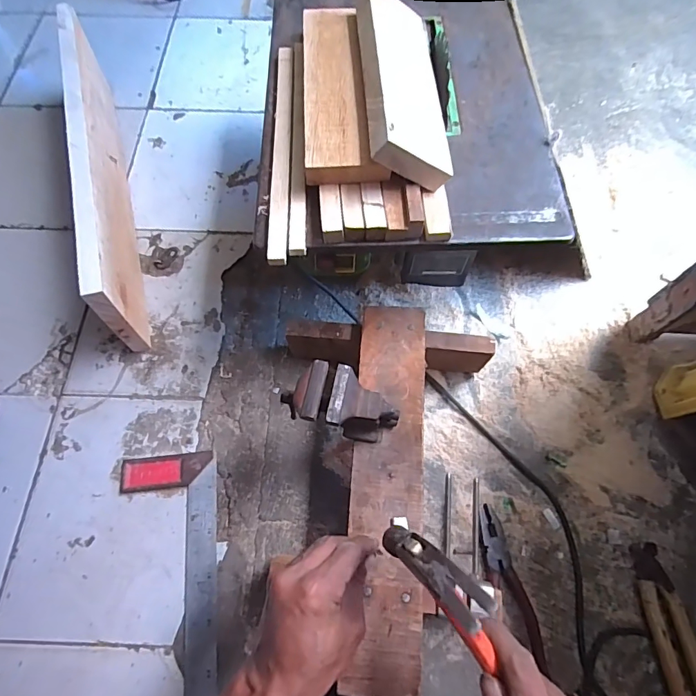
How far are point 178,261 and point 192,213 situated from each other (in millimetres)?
97

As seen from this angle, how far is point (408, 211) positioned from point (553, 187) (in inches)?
6.75

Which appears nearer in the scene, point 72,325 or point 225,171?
point 72,325

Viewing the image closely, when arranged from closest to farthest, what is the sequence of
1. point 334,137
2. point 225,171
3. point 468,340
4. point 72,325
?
point 334,137 < point 468,340 < point 72,325 < point 225,171

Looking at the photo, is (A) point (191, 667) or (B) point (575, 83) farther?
(B) point (575, 83)

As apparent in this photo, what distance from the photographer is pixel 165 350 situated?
2.107ft

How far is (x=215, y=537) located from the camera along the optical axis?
54.0 centimetres

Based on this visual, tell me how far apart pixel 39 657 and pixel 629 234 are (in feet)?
3.344

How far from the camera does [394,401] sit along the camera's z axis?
50.9 cm

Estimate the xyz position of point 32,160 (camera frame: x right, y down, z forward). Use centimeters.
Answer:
(-60.8, -36.2, 82.2)

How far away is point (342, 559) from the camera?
34.4 centimetres

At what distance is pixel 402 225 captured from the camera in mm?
439

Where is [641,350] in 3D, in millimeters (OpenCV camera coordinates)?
(433, 3, 650)

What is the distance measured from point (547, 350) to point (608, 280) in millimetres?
173

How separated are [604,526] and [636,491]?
0.226 feet

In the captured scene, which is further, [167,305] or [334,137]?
[167,305]

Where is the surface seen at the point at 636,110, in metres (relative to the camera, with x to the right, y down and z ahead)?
(0.558, -0.460, 0.855)

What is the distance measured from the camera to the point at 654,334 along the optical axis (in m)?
0.620

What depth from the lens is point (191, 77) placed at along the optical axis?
0.887 metres

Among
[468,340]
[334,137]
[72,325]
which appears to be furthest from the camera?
[72,325]

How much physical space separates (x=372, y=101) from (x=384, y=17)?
128mm

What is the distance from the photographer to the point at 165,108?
857 millimetres

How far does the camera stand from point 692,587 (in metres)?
0.531
